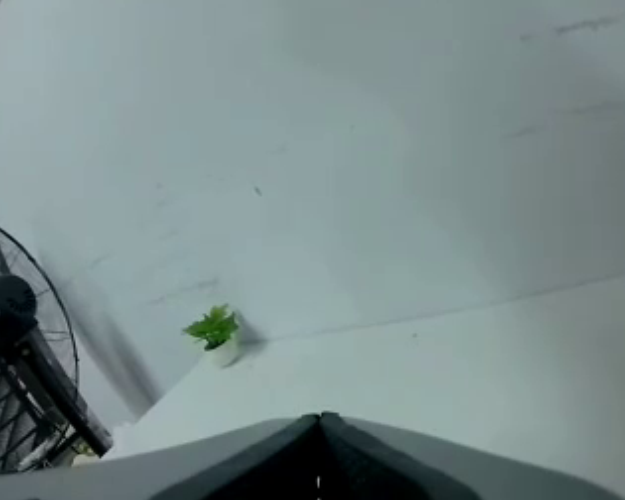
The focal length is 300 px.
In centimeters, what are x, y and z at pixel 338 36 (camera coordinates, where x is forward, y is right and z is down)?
(32.0, 2.9, -25.7)

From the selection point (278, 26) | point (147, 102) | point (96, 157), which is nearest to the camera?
point (278, 26)

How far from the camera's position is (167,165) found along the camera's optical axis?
486 mm

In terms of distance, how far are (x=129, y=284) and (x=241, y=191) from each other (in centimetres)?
41.8

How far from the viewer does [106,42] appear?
450mm

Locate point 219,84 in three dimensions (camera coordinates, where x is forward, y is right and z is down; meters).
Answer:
(0.399, -0.136, -0.241)

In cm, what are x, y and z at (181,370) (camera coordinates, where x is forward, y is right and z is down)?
(68.3, -32.8, 29.5)

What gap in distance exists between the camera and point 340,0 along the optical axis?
0.30 metres

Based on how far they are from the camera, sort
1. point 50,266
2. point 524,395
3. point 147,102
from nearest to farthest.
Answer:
point 524,395 < point 147,102 < point 50,266

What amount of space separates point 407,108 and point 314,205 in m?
0.17

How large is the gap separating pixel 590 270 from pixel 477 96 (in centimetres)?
25.1

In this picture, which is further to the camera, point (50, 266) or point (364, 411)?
point (50, 266)

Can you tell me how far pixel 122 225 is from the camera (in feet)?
1.93

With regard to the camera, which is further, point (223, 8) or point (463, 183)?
point (223, 8)

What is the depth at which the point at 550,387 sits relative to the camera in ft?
0.65

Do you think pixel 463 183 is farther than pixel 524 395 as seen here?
Yes

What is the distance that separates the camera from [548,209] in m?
0.29

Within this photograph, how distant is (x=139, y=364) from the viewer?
770 millimetres

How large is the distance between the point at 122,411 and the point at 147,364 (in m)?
0.53

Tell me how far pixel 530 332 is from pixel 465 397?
11.2 cm

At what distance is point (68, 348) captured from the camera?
1.02 metres

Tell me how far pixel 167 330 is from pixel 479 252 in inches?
25.54

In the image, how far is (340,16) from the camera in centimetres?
31.1
